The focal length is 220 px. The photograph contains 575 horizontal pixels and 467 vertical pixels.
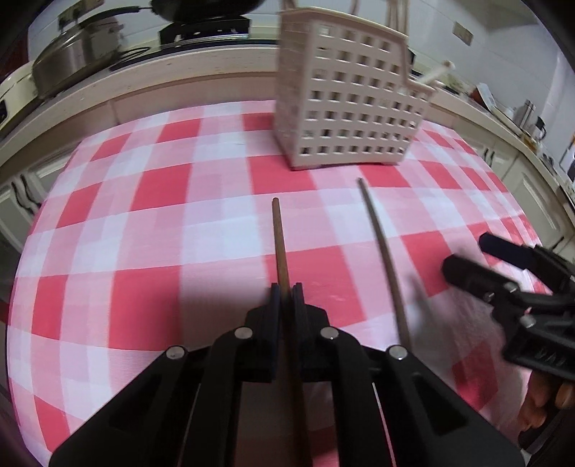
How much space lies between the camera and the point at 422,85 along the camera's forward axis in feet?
0.462

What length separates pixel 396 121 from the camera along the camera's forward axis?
0.585ft

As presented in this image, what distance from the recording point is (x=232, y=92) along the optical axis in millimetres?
285

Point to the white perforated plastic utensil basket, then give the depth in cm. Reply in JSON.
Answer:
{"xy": [349, 104], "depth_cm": 15.4}

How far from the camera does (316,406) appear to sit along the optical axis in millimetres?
94

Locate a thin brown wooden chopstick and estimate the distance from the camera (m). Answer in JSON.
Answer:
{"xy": [279, 241], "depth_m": 0.156}

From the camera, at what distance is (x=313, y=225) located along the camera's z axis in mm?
167

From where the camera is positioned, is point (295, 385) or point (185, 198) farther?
point (185, 198)

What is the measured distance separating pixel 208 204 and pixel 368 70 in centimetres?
16.9

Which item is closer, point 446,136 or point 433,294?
point 433,294

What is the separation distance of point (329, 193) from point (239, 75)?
0.235 m

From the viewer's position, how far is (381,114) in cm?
16.8

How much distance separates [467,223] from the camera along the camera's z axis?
0.193 metres

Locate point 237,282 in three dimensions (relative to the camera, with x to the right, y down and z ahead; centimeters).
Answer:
(-3.1, 2.9, 13.5)

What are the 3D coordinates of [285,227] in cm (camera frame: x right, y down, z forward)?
(0.0, -0.7, 16.4)

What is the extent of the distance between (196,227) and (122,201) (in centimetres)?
9.3

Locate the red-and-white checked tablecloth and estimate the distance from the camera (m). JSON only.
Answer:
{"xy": [144, 223], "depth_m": 0.154}

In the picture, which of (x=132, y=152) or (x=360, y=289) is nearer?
(x=360, y=289)

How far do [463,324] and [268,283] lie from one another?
158 mm

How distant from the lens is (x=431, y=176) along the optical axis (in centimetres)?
23.7

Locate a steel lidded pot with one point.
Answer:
(72, 58)
